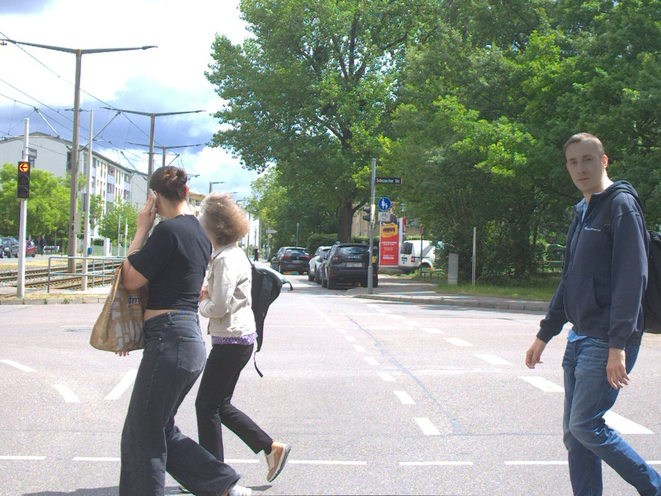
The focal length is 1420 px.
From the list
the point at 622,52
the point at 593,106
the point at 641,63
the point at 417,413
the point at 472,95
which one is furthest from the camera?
the point at 472,95

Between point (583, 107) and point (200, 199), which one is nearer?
point (200, 199)

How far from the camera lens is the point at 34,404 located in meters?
12.0

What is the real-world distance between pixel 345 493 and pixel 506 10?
132 feet

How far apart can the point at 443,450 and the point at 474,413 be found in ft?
6.85

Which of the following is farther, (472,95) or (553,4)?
(472,95)

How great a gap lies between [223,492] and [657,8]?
3314cm

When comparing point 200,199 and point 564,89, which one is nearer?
point 200,199

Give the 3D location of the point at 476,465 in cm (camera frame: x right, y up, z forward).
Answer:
(95, -141, 923)

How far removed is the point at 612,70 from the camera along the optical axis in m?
41.1

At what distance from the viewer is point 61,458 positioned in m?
9.37

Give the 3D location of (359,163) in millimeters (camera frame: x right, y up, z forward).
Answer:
(1618, 4708, 79886)

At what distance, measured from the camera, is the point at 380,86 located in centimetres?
7971

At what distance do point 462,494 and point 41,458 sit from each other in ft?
9.45

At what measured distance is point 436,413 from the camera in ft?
39.3

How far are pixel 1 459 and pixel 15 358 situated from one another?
746cm

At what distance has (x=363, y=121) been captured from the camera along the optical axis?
259ft

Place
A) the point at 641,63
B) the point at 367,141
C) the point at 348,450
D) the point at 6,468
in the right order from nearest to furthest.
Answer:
the point at 6,468 < the point at 348,450 < the point at 641,63 < the point at 367,141

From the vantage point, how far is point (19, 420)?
36.4 ft

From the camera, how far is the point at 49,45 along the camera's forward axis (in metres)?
60.7

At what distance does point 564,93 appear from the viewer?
43.0 meters

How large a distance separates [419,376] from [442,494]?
7.00 metres

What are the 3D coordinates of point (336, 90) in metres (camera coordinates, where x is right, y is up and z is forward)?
(0.36, 8.78, 79.59)
